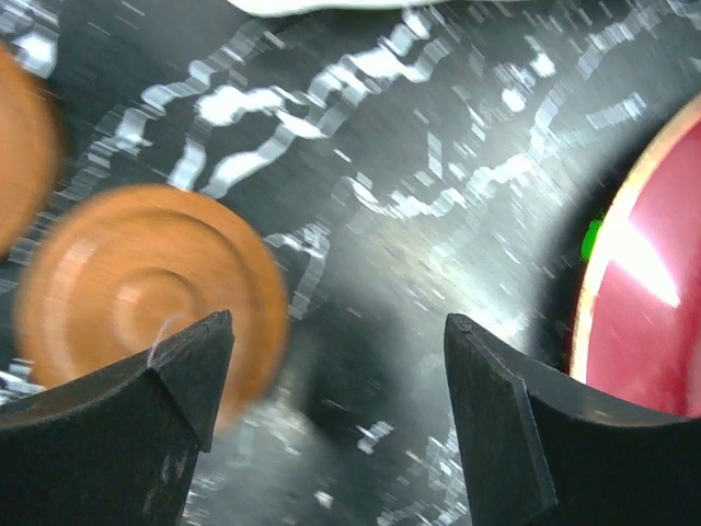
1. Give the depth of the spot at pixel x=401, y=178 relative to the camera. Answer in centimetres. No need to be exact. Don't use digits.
Twenty-one centimetres.
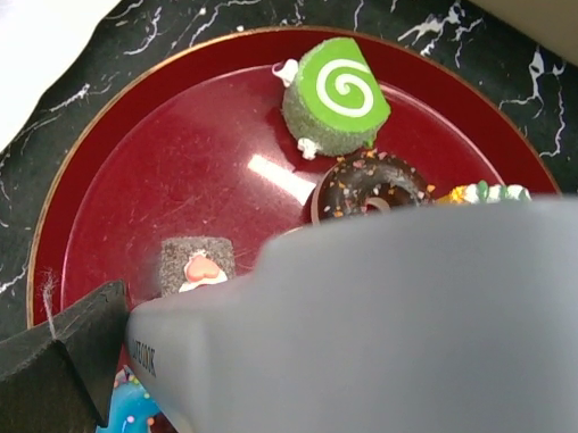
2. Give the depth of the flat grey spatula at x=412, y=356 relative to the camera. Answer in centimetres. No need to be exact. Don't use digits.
Five centimetres.
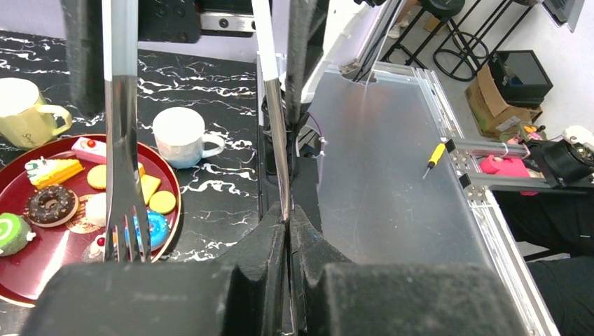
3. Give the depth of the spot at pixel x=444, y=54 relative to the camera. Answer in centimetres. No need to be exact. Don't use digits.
Two hundred fifty-two centimetres.
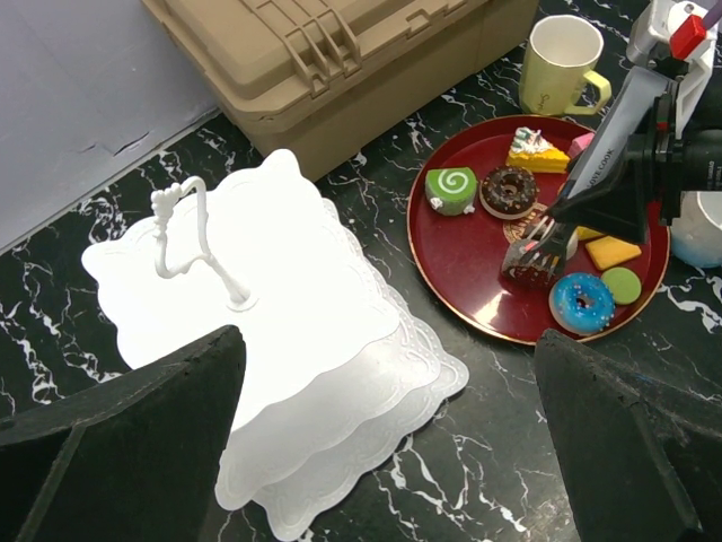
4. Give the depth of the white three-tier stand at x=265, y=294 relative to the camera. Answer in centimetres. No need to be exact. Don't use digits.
Thirty centimetres.
